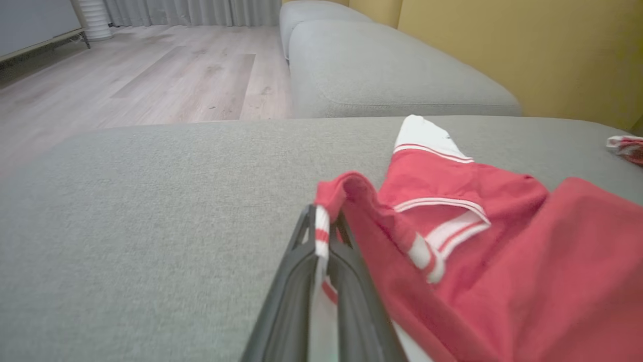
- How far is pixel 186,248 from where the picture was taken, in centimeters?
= 19.1
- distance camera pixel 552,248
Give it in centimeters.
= 16.9
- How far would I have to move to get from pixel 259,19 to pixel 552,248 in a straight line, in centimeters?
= 370.2
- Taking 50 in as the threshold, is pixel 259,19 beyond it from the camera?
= yep
